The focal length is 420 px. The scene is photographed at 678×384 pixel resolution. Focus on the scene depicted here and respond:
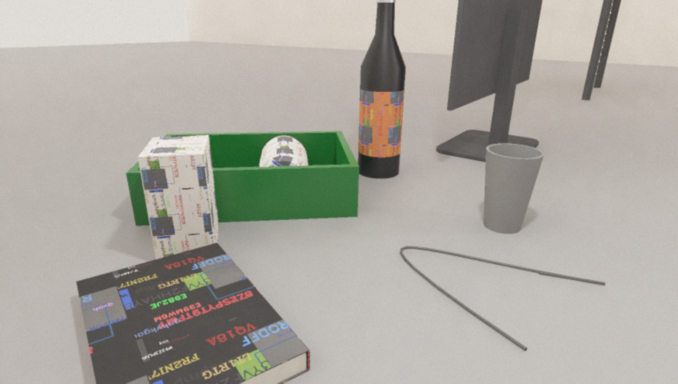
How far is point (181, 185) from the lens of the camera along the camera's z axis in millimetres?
450

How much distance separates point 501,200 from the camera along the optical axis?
53.6 centimetres

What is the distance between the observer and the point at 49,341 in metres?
0.36

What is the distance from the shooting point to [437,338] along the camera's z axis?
0.37 m

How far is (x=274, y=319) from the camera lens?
14.17 inches

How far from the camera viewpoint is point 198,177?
1.479 feet

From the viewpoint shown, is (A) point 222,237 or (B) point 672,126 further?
(B) point 672,126

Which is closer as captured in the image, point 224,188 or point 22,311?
point 22,311

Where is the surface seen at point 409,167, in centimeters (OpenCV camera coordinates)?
(13.4, -4.6, 80.2)

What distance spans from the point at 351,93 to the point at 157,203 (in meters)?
1.26

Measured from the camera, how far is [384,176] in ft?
2.44

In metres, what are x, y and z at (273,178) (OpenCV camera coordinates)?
(-0.087, -0.019, 0.562)

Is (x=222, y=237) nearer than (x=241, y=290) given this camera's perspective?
No

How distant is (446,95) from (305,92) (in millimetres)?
537

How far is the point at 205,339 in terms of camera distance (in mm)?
337

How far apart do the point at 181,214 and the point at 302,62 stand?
2.52m

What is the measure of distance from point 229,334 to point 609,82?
224.4 centimetres
